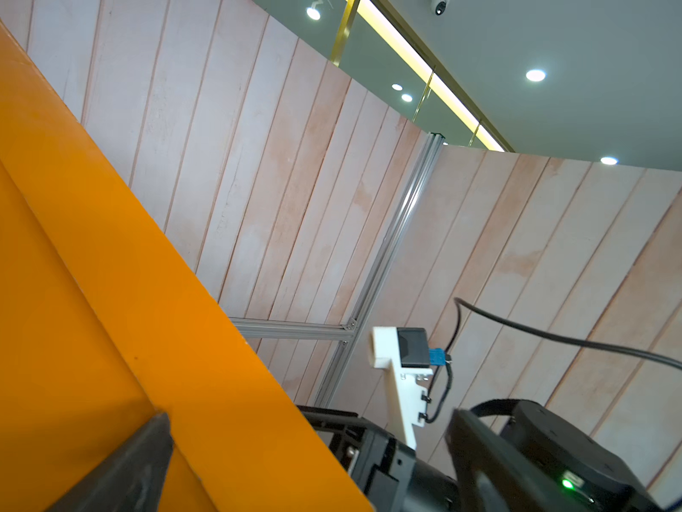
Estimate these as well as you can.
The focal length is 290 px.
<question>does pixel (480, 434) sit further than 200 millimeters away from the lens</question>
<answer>no</answer>
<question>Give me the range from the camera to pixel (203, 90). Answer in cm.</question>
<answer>around 46.6 centimeters</answer>
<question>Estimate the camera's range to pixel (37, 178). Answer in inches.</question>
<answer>around 4.7 inches</answer>
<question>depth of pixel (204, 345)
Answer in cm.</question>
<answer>around 10.8 centimeters</answer>
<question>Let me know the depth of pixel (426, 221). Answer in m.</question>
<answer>around 0.773 meters</answer>
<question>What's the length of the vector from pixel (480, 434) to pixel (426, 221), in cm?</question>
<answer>around 72.1 centimeters</answer>
